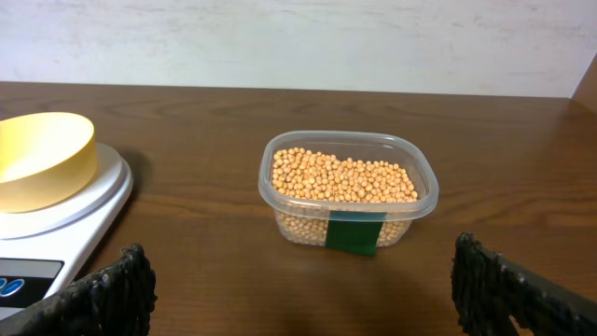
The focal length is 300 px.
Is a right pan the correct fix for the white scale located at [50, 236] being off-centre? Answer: no
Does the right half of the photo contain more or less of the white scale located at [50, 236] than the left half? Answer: less
